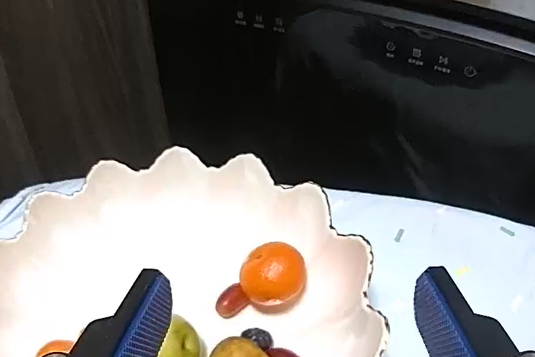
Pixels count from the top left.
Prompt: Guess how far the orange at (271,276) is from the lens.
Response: ~0.285 meters

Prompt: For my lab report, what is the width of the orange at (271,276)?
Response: ~0.046 meters

